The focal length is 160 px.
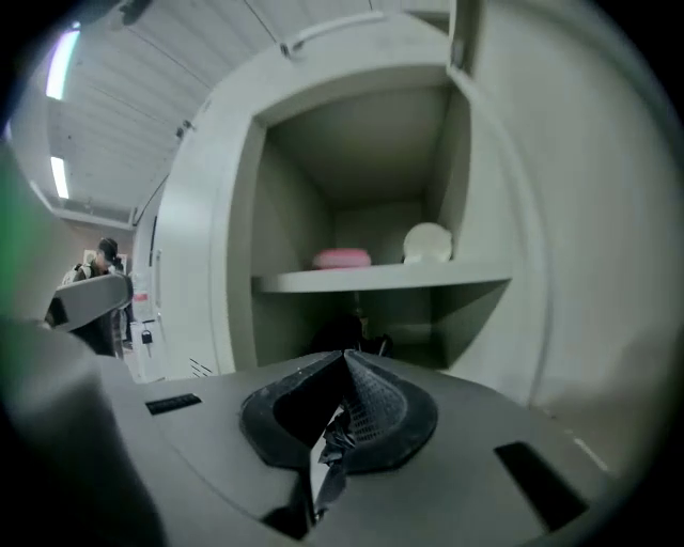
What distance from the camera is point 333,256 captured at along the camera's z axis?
250mm

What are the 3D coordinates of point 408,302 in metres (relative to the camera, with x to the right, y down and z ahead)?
(0.197, 0.093, 0.462)

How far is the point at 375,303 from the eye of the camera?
489 millimetres

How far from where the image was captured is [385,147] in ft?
0.851

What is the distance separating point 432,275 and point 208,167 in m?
0.313

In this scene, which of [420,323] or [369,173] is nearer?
[369,173]

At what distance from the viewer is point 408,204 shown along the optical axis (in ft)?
1.536

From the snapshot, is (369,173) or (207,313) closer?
(207,313)

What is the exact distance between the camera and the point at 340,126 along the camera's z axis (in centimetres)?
20.6

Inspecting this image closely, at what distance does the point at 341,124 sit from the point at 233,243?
0.238 m

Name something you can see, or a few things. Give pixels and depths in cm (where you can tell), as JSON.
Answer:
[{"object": "shelf", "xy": [385, 279], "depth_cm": 14.3}, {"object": "open locker", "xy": [486, 215], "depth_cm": 14.5}, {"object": "dark umbrella", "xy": [347, 330]}]

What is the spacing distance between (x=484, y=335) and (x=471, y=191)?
0.191 meters

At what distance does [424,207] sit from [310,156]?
34.2cm

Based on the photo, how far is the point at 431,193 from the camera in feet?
1.153

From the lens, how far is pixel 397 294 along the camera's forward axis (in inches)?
18.65

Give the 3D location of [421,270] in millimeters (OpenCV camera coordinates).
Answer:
(70, -1, 136)

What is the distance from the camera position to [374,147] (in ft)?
0.855

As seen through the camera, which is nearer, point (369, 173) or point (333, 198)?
point (369, 173)
